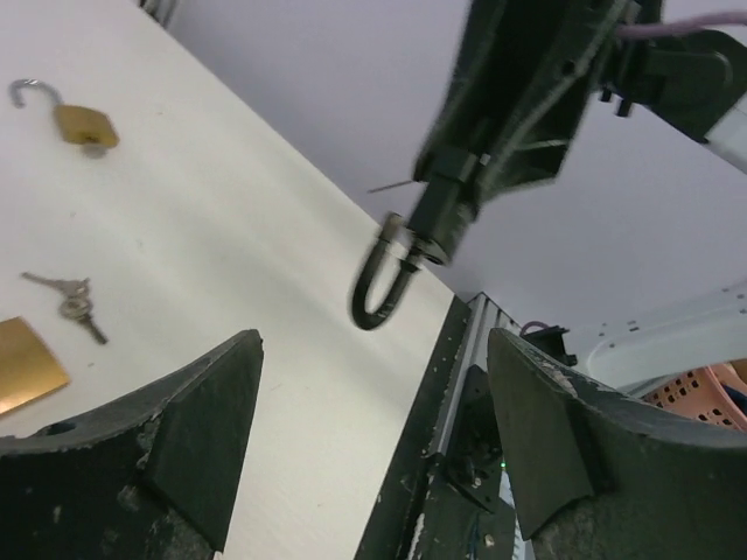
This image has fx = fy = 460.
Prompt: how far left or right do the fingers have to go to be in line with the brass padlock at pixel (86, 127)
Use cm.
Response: 28.4 cm left

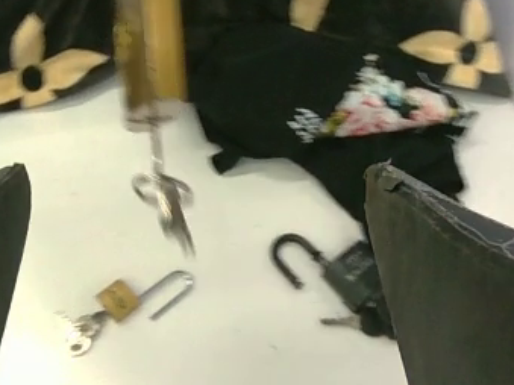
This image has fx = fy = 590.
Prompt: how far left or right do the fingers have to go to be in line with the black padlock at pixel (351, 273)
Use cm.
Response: 13.8 cm right

